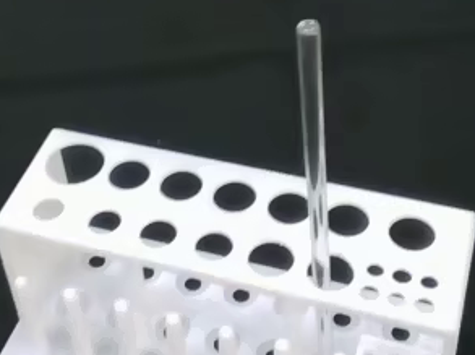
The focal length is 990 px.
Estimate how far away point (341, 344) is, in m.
0.511
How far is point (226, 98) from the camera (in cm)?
67.8
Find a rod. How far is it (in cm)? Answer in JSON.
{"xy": [308, 31], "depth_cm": 33.5}
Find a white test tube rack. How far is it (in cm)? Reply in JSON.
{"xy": [169, 300], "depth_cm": 54.8}
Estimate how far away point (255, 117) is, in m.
0.663
